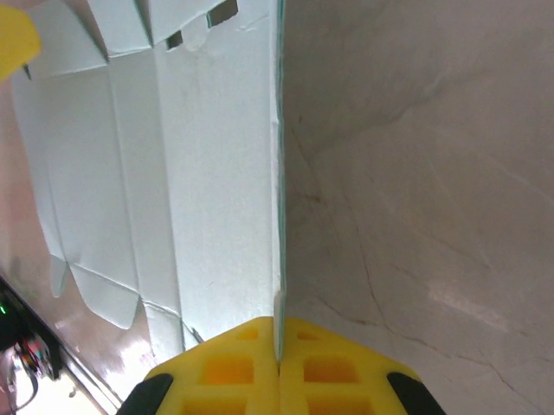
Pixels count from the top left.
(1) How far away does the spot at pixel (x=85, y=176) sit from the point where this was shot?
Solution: About 23.5 cm.
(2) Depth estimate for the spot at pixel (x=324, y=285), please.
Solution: About 14.6 cm.
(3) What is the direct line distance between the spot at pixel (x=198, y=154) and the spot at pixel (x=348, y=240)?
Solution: About 8.1 cm.
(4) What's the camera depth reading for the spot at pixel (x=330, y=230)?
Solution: About 13.7 cm.
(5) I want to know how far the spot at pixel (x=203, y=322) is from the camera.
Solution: About 19.8 cm.
